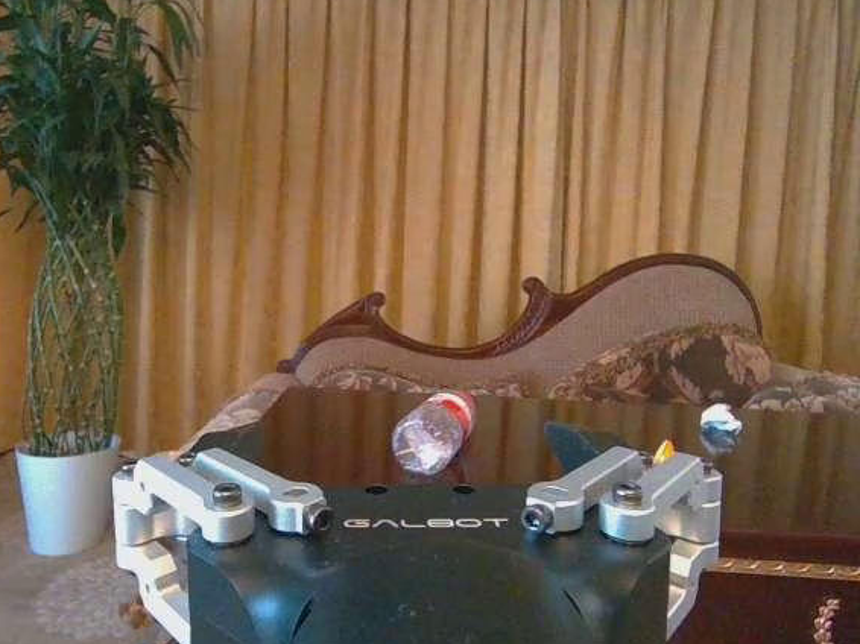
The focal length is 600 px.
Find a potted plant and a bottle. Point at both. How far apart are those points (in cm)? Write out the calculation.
Potted plant: pixel (75, 116), depth ≈ 187.9 cm
Bottle: pixel (432, 432), depth ≈ 59.7 cm
Difference in the image plane ≈ 122.7 cm
Depth difference = 187.9 - 59.7 = 128.2 cm
Total distance = √(difference in the image plane² + depth difference²) = √(122.7² + 128.2²) = 177.5 cm
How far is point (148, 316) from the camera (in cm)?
266.5
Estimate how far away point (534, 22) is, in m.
2.552
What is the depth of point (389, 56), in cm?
260.0
